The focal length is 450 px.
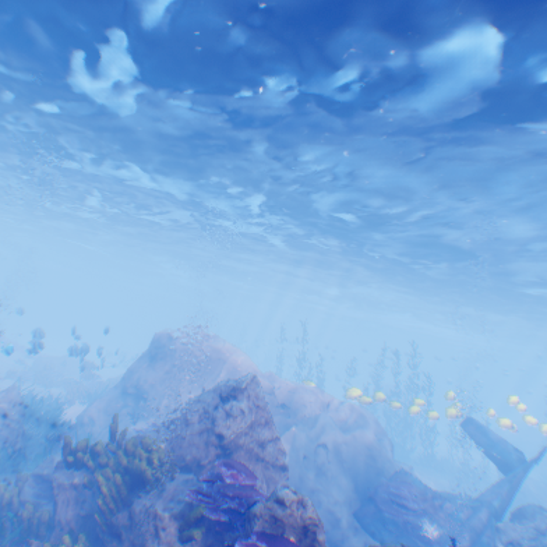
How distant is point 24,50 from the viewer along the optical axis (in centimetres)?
1310

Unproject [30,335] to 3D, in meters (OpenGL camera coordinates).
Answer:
(-33.91, -8.13, -62.63)

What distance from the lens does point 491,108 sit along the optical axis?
11.6 m

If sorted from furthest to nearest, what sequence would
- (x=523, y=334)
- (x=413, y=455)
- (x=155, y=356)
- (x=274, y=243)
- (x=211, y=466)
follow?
(x=523, y=334), (x=413, y=455), (x=274, y=243), (x=155, y=356), (x=211, y=466)

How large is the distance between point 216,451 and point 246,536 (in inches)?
117

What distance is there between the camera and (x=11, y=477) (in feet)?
44.1

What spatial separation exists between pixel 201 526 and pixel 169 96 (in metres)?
12.1

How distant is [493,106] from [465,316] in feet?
129

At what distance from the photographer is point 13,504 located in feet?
35.0

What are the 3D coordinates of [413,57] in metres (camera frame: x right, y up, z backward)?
(3.36, 5.22, -10.21)

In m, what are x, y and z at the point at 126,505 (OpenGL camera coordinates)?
(-2.76, -4.21, -8.92)

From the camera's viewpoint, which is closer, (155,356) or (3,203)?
(155,356)

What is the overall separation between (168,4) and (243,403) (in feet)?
31.5

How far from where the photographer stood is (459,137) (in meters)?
13.4

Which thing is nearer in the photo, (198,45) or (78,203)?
(198,45)

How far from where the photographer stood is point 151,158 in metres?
20.4

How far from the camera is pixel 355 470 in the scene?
17.1 meters

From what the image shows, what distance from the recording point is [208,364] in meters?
19.8

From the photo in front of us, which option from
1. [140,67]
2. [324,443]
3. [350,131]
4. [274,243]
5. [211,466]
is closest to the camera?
[211,466]

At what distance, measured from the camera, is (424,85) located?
36.7 ft

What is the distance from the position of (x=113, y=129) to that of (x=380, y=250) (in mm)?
17758

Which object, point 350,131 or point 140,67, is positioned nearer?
point 140,67

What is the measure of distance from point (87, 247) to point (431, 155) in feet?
170
